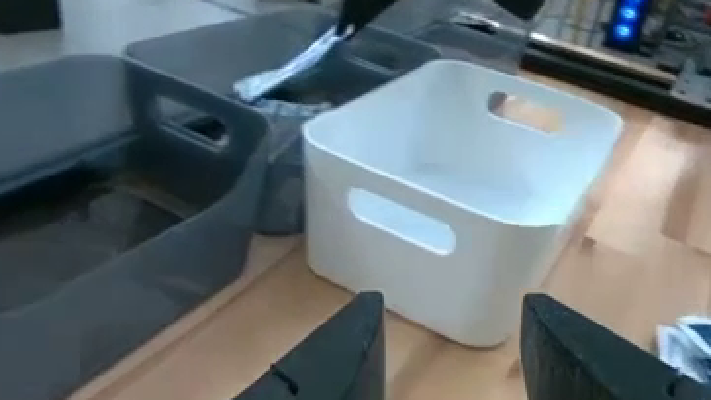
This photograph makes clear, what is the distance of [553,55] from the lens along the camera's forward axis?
2.373 feet

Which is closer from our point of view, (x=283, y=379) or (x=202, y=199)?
(x=283, y=379)

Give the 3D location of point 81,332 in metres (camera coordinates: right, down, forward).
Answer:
(-0.107, 0.052, 0.254)

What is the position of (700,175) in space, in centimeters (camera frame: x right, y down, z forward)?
(30.2, -2.1, 53.3)

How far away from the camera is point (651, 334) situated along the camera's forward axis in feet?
1.133

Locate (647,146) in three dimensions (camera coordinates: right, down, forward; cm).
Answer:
(27.1, -5.0, 57.0)

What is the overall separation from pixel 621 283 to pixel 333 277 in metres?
0.182

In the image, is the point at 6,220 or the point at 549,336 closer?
the point at 549,336

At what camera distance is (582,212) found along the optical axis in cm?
45.3

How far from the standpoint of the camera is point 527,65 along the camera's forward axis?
28.28 inches

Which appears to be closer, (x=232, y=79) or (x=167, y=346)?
(x=167, y=346)

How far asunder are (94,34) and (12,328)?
278.7cm

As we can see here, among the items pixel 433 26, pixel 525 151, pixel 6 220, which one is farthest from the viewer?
pixel 433 26

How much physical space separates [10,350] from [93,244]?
13.2 centimetres

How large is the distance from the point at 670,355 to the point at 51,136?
0.355 meters

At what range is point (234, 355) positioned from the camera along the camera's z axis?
29.6 cm

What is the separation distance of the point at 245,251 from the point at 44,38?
2703 mm

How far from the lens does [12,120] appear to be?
345 millimetres

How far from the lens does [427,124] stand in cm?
45.0

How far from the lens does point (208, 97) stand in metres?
0.341

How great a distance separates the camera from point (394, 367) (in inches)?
11.81

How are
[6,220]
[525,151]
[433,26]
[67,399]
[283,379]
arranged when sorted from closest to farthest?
[283,379]
[67,399]
[6,220]
[525,151]
[433,26]

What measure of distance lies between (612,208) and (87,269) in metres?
0.356
